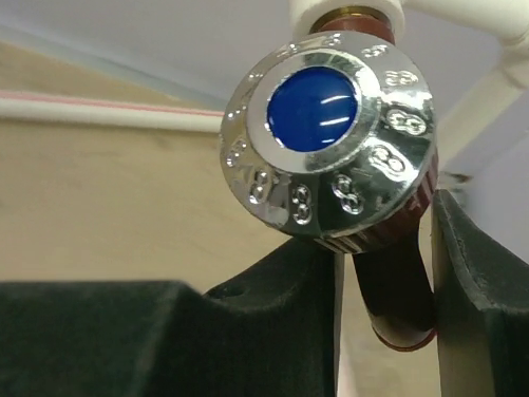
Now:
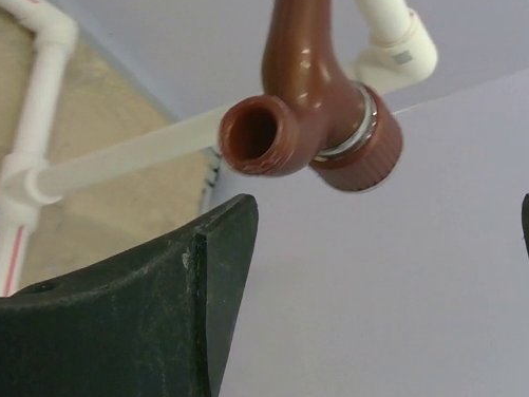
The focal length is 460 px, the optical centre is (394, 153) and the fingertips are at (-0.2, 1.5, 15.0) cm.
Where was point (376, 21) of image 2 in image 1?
[494, 28]
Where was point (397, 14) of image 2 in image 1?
[508, 11]
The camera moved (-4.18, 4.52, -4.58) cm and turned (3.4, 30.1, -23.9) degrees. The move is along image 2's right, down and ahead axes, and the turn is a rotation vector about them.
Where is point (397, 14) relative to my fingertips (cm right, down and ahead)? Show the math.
Match in image 1: (508, 11)
Lens distortion: small
With the camera's turn undone = (508, 11) rotated by (-3.4, -30.1, 23.9) degrees = (310, 49)
Shift in x = 310 - 397 = -87 px
Pixels from centre = 310 - 394 = -84 px
Depth = (focal length * move right - pixels from centre * move ahead) / shift = (460 * (-4.18) - (-84) * (-4.58)) / (-87) = (-1922.8 - 384.72) / (-87) = -2307.52 / (-87) = 26.5 cm
Right of the camera = (x - centre x) * depth / focal length = (397 - 394) * 26.5 / 460 = 0.2 cm
Down from the camera = (y - centre y) * depth / focal length = (14 - 153) * 26.5 / 460 = -8.0 cm
From the fingertips = (right, down, depth) - fingertips = (0.2, -8.0, 26.5) - (-0.2, 1.5, 15.0) = (0.4, -9.5, 11.5) cm
Between the fingers? no
